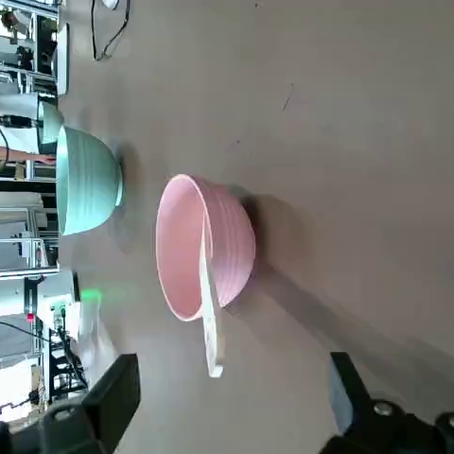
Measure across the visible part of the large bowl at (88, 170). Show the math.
Real size ≈ 16.6 cm
Edge pixels: (89, 134), (89, 229)
Size in the image = 229 − 134 = 95 px
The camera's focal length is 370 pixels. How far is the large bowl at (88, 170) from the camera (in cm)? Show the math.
Distance = focal length × real size / size in the image = 370 × 16.6 / 95 = 64.7 cm
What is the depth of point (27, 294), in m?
1.134
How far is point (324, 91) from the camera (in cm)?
23.9
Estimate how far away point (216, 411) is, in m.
0.379
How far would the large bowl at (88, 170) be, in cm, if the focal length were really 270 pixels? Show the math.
Distance = focal length × real size / size in the image = 270 × 16.6 / 95 = 47.2 cm
